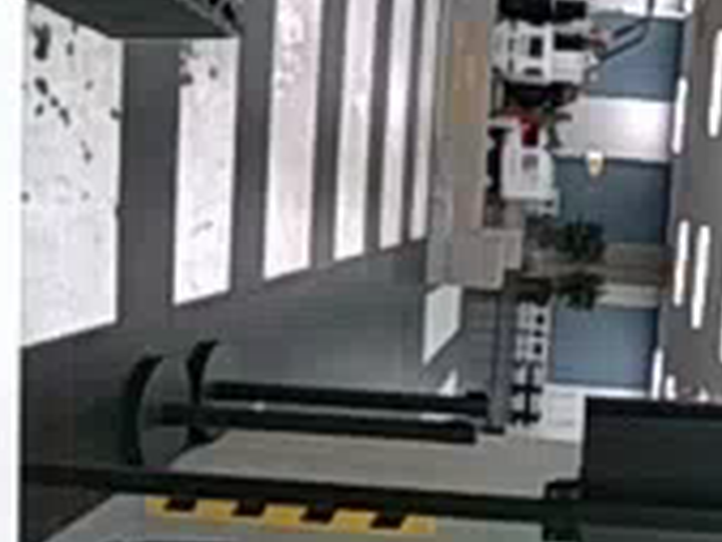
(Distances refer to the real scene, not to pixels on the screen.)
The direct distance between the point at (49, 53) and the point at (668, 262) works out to 10.06 metres.
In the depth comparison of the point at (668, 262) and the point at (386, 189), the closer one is the point at (386, 189).
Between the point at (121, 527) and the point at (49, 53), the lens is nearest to the point at (49, 53).
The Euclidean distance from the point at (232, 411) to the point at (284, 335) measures 1.14 metres.
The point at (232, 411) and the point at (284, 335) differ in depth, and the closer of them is the point at (232, 411).
